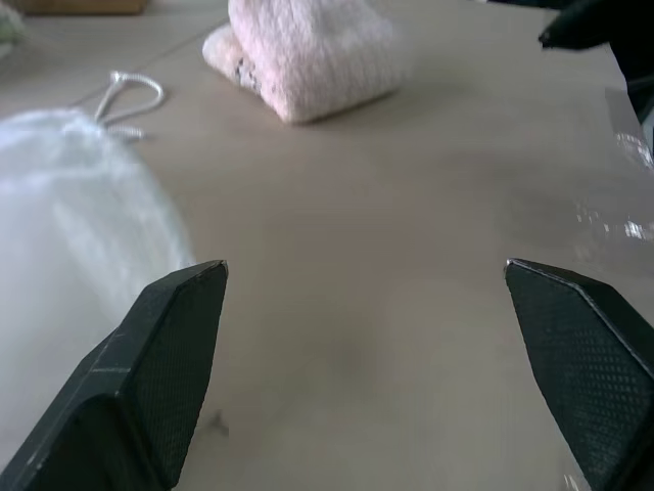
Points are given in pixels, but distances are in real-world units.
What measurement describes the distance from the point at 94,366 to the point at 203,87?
0.300 meters

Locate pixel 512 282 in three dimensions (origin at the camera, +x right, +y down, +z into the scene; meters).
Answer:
(0.045, 0.008, 0.099)

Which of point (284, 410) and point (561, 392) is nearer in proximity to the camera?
point (561, 392)

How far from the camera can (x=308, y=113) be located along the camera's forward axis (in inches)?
10.79

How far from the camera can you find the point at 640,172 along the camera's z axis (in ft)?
0.836

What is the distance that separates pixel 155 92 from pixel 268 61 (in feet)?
0.334

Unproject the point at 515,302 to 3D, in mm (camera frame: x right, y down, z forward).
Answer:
(45, 13, 97)

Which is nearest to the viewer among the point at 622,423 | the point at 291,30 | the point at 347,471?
the point at 622,423

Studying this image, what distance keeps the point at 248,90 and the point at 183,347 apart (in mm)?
281

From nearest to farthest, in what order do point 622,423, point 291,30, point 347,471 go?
point 622,423 < point 347,471 < point 291,30

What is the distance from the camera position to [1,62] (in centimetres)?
32.7

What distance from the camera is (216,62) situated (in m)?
0.315

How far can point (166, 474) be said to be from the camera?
65 mm

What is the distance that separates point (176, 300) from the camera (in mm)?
71

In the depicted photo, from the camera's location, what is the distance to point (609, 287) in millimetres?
74

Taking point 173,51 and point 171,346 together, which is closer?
point 171,346

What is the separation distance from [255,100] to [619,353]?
28.9 centimetres

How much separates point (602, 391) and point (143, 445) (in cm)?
7.3

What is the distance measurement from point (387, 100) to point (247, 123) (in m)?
0.108

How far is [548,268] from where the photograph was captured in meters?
0.088

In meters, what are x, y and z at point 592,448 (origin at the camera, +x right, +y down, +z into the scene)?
(0.044, 0.034, 0.068)

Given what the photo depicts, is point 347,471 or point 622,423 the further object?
point 347,471

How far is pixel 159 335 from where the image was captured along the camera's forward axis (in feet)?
0.210
